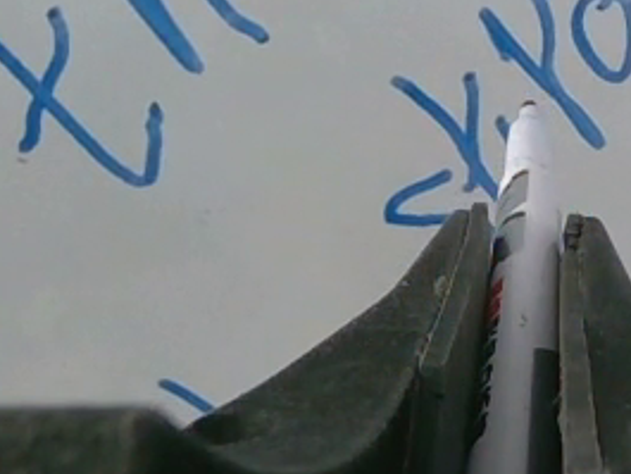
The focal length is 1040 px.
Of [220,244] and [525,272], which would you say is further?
[220,244]

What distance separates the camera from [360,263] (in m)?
0.297

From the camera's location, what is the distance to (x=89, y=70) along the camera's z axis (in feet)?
0.856

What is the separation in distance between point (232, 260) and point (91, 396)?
2.23 inches

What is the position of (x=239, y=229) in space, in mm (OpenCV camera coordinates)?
(-19, -2, 289)

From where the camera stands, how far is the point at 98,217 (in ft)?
0.930

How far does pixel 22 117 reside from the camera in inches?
10.47

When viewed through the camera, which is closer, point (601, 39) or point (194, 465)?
point (194, 465)

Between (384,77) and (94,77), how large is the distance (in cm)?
6.8

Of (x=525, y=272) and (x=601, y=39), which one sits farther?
(x=601, y=39)

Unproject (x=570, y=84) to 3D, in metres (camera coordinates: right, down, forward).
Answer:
(0.067, -0.040, 0.266)

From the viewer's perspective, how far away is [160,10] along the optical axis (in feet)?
0.833

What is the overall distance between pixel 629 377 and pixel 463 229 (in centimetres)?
5.3

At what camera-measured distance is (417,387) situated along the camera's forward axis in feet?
0.287

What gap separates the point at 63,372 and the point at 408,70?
12.6 cm

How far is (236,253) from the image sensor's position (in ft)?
0.961

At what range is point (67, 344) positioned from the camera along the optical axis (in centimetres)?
30.4

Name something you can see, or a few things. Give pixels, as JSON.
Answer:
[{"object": "marker", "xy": [517, 163]}]
